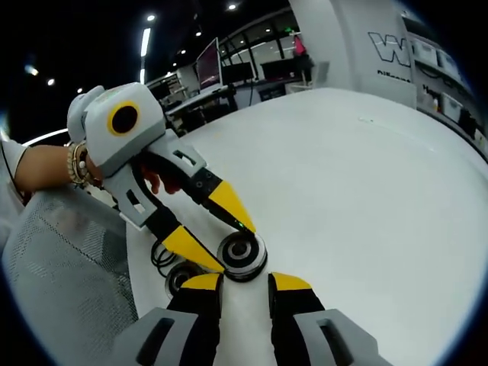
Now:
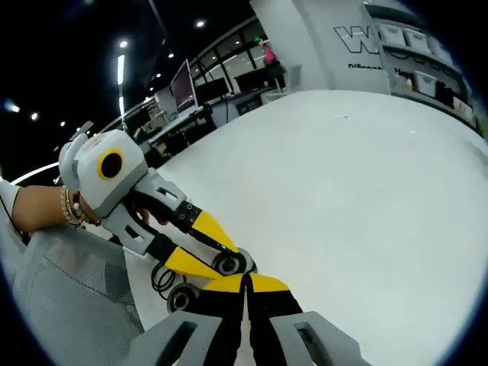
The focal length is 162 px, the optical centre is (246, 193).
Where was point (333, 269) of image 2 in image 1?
[348, 269]
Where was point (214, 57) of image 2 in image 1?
[242, 41]
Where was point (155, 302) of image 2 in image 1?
[152, 279]
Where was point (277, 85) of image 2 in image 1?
[303, 77]
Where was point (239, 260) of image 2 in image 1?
[252, 245]
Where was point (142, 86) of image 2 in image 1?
[166, 59]
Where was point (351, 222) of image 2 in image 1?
[370, 224]
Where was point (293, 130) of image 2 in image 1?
[319, 123]
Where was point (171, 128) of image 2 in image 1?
[192, 103]
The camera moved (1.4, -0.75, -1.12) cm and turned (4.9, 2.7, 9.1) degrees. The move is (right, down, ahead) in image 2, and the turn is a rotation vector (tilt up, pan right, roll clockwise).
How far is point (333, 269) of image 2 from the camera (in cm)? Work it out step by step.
In image 1: (348, 269)
Lens distortion: too large to triangulate
Depth by eye ≈ 11.4 cm
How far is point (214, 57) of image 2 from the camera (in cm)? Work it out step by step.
In image 1: (242, 41)
Lens distortion: too large to triangulate
Depth by eye ≈ 300.6 cm
